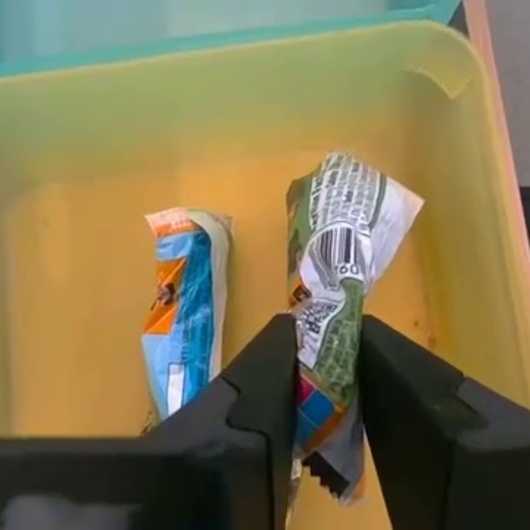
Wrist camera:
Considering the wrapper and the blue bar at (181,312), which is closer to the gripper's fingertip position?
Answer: the wrapper
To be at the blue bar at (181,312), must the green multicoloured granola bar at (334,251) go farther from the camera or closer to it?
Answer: farther
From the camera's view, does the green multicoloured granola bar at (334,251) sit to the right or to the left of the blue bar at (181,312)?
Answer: right
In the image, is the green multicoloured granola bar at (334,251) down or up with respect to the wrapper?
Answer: up
